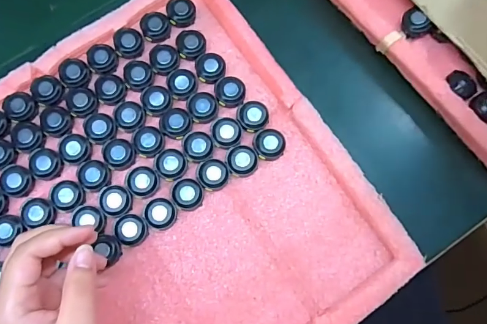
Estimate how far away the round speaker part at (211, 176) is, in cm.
37.3
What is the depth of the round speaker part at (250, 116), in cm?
38.1
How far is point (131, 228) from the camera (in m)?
0.355
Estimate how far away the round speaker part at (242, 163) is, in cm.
37.4
